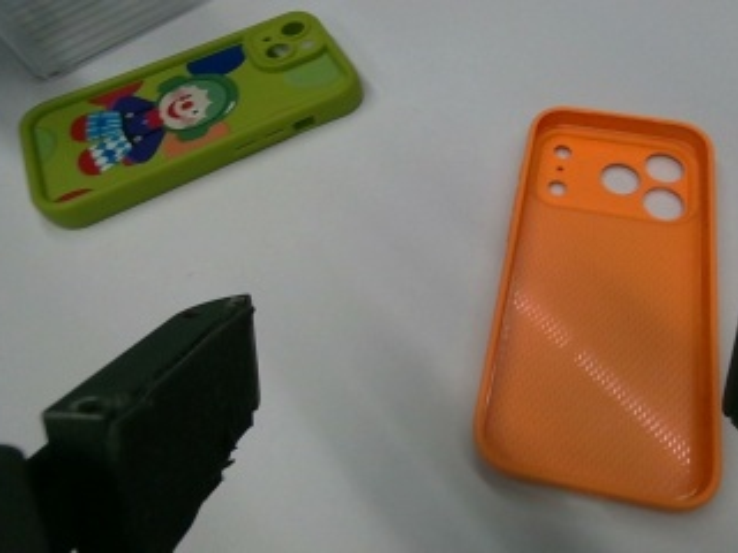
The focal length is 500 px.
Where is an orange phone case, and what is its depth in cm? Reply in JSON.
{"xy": [610, 302], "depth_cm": 18.5}
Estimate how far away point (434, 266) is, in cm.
19.9
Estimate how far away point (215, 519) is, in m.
0.158
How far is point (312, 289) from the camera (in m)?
0.197
